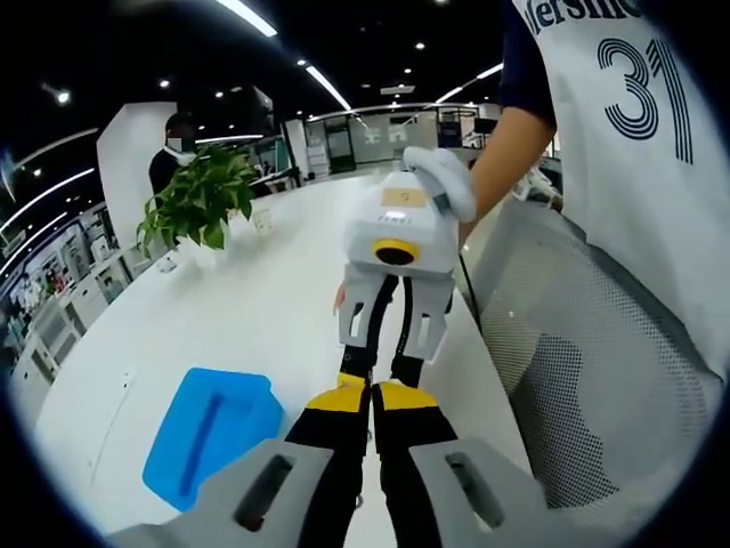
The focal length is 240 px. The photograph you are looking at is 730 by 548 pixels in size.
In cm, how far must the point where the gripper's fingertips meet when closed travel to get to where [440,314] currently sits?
8.1

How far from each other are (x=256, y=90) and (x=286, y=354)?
1.742 meters

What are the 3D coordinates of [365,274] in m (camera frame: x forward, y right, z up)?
(0.186, -0.002, 0.001)

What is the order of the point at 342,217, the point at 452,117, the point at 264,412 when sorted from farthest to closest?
the point at 452,117 → the point at 342,217 → the point at 264,412

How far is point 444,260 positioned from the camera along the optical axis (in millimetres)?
147

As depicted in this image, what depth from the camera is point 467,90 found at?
410.9cm

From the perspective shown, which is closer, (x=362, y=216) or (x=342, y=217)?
(x=362, y=216)

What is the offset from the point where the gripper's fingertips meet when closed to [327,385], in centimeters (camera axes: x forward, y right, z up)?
(13.6, -4.9, -6.5)

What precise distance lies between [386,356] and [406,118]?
6249mm

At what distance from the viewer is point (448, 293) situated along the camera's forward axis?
17.2 centimetres

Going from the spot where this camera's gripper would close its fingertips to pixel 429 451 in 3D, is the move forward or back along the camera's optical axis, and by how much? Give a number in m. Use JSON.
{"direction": "back", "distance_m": 0.063}

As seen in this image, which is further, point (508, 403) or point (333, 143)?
point (333, 143)

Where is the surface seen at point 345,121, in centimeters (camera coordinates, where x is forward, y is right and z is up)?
(508.0, -56.0, 383.7)

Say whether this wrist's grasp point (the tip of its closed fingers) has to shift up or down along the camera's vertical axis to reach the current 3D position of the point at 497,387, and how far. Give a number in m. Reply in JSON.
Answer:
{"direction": "down", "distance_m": 0.059}

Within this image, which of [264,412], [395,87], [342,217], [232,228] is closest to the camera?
[264,412]

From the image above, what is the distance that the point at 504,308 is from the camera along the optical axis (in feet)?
0.946

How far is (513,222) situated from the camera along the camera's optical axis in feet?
0.902

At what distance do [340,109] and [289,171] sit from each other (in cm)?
464.6

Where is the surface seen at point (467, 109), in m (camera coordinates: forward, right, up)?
(4.675, 2.539, 4.269)

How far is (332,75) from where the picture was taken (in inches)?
132.34

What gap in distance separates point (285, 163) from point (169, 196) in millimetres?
1350

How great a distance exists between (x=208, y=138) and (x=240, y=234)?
486.1 centimetres

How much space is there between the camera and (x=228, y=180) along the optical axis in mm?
516

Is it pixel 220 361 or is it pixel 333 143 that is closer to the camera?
pixel 220 361

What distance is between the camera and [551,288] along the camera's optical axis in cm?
22.6

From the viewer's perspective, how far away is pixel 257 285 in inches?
18.55

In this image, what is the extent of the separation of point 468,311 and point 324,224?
1.886 feet
